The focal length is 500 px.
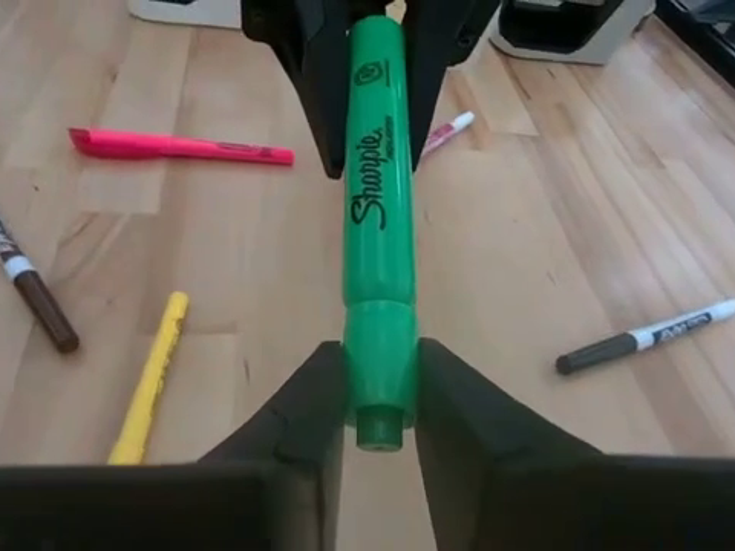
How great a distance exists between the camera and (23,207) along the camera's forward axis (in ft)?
0.828

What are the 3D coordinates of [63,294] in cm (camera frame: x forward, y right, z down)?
(22.6, -14.5, 0.9)

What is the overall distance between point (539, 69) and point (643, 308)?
269 mm

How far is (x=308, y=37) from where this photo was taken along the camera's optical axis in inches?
5.42

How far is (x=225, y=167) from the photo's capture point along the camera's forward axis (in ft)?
0.996

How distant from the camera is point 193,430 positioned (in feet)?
0.655

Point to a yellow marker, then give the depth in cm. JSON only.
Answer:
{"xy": [150, 377], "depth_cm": 20.2}

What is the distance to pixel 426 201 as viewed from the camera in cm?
31.9

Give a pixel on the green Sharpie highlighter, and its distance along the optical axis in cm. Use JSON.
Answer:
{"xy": [377, 199], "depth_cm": 11.6}

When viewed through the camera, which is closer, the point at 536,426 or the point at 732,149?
the point at 536,426

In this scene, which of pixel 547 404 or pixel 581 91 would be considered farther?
pixel 581 91

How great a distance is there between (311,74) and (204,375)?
0.139 m

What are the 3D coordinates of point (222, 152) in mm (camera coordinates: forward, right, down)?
(302, -90, -76)

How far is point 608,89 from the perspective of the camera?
469 mm

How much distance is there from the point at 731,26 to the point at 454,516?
0.712 m

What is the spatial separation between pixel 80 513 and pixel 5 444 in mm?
195

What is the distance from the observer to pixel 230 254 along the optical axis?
26.1 centimetres

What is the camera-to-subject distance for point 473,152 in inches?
14.32

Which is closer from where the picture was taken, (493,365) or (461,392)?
(461,392)
